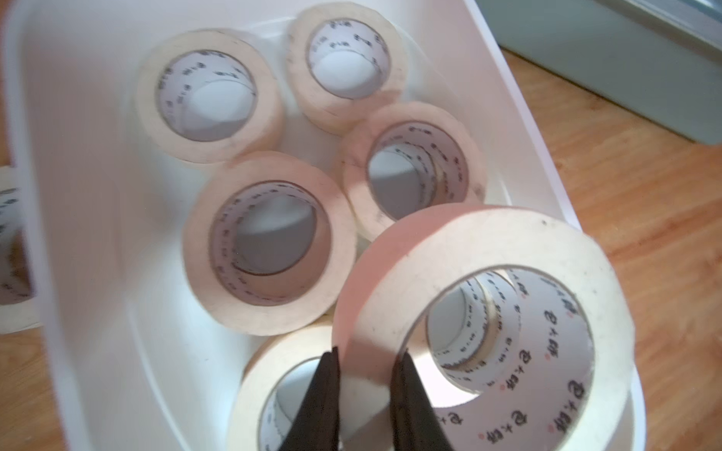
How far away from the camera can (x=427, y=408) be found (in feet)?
0.204

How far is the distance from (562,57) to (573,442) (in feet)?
1.086

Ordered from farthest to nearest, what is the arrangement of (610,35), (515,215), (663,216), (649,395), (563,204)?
1. (663,216)
2. (649,395)
3. (610,35)
4. (563,204)
5. (515,215)

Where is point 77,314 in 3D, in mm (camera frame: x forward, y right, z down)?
(148, -160, 47)

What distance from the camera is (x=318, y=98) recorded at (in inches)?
9.03

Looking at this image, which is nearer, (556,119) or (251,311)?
(251,311)

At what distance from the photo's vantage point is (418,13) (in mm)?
252

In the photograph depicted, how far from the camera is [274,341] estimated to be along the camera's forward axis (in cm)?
16.8

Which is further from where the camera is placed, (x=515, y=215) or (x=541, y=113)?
(x=541, y=113)

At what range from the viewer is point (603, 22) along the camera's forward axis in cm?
22.1

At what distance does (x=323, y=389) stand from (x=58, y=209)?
197 mm

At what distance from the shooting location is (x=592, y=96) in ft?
1.022

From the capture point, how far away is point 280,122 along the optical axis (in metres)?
0.240

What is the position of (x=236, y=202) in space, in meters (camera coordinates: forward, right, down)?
(0.185, -0.089, -0.016)

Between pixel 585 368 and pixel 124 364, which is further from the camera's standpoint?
pixel 124 364

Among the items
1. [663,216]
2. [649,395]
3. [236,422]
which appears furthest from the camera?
[663,216]

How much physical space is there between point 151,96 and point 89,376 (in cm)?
19.1

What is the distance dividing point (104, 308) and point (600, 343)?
255 millimetres

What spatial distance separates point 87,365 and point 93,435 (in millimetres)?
33

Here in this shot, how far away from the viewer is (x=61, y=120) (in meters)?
0.169

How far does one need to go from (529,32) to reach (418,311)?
12.68 inches

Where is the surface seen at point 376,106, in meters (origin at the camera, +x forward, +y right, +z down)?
(0.235, 0.014, -0.103)

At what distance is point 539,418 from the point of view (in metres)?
0.100
